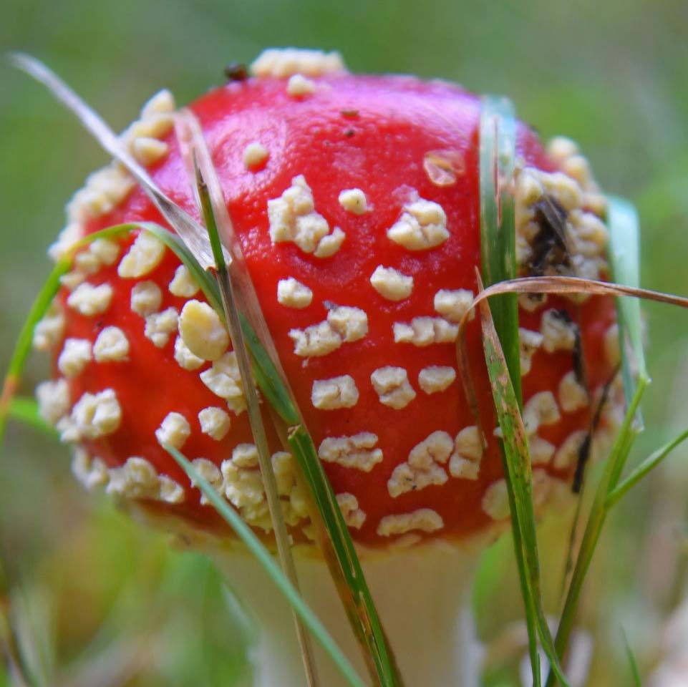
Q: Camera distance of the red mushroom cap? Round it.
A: Seen from the camera, the red mushroom cap lies at a depth of 5 inches.
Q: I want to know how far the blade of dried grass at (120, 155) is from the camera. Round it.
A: The camera's distance to the blade of dried grass at (120, 155) comes out to 5 inches.
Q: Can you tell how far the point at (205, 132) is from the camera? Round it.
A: The point at (205, 132) lies at roughly 5 inches from the camera.
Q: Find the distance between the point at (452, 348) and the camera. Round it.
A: The distance between the lens and the point at (452, 348) is 5 inches.
